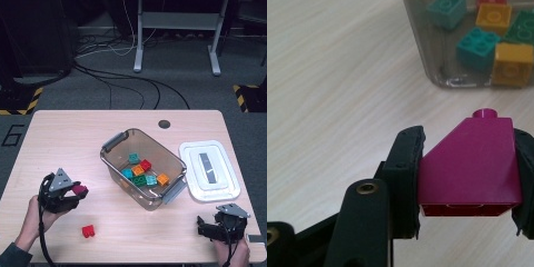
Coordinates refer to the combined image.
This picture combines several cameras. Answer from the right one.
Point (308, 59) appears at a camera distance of 308 mm.
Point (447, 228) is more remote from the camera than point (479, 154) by 91 mm.
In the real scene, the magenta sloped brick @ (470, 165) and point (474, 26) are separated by 121 mm, point to point.
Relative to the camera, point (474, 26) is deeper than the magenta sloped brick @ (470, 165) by 83 mm.
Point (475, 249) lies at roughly 167 mm from the camera.
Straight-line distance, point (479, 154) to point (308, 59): 272 mm.
